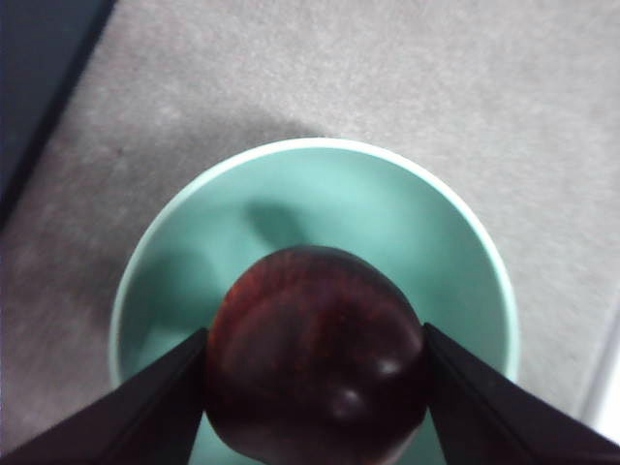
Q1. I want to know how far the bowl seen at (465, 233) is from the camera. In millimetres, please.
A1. Around 147 mm.

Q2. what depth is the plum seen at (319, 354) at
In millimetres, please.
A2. Around 89 mm.

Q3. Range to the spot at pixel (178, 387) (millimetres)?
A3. Around 96 mm.

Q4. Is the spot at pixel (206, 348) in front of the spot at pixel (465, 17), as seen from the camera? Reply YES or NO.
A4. YES.

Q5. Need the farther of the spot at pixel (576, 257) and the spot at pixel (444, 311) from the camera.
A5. The spot at pixel (576, 257).

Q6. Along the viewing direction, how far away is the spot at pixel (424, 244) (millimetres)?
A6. Around 167 mm.

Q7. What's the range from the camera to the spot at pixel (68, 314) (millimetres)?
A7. Around 180 mm.

